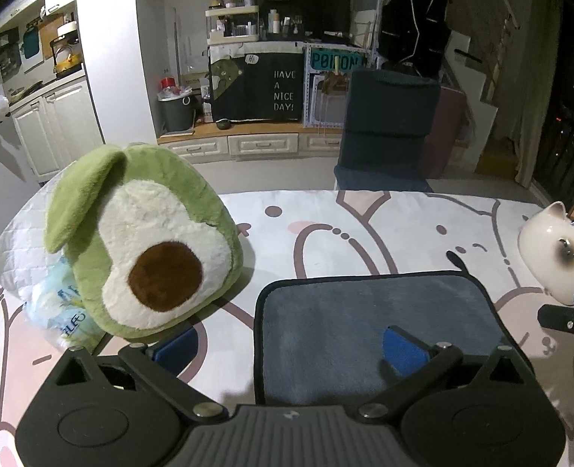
* **distance to the cartoon-print tablecloth seen at x=366, y=221 minus distance to the point at x=212, y=225 (mm):** 141
* **depth offset the point at x=426, y=85 relative to the point at x=85, y=237 (mm):** 679
* **camera proximity the point at x=416, y=393 vs the point at x=83, y=259:** point at x=416, y=393
* **line length the cartoon-print tablecloth seen at x=366, y=221 to the point at x=85, y=237 (mm):** 356
* **depth of the point at x=152, y=318 (mm):** 234
* **Euclidean the point at x=255, y=350–the point at x=83, y=259 (mm):** 185
* **lens-to-point at x=255, y=350 distance (mm):** 247
